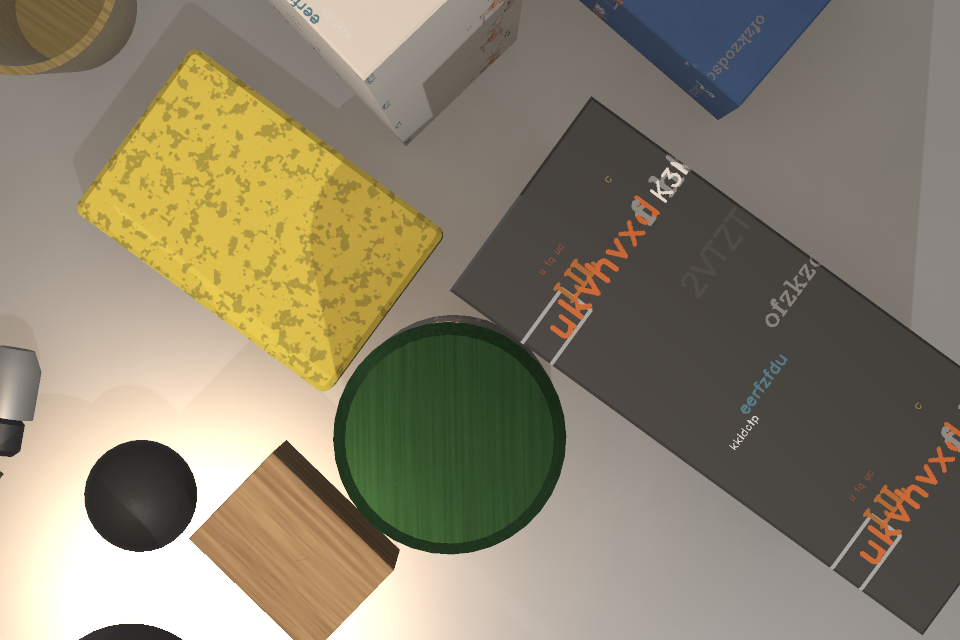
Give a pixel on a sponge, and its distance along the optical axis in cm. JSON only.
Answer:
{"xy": [259, 220], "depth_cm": 78.9}

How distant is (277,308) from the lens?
789mm

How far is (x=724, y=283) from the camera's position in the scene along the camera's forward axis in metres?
0.591

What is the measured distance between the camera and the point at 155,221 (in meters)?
0.789

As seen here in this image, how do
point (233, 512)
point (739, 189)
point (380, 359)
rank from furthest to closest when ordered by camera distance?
1. point (739, 189)
2. point (233, 512)
3. point (380, 359)

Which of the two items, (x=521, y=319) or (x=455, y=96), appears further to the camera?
(x=455, y=96)

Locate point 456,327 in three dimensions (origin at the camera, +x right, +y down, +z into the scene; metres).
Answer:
(-0.007, 0.002, 0.707)

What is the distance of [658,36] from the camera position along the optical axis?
2.435 feet

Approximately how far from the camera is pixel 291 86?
81.2cm

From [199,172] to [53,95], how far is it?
68mm

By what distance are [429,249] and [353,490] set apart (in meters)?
0.117

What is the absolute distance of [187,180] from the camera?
0.788 meters

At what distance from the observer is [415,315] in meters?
0.814

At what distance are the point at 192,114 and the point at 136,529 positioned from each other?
147 mm

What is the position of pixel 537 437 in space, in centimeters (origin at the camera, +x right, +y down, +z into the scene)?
(1.8, 3.7, 70.5)

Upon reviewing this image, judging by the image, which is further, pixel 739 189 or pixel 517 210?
pixel 739 189

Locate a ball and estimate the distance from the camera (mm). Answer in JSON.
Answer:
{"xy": [140, 495], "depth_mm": 776}

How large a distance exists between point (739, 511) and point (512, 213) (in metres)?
0.260

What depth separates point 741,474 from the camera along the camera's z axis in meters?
0.592
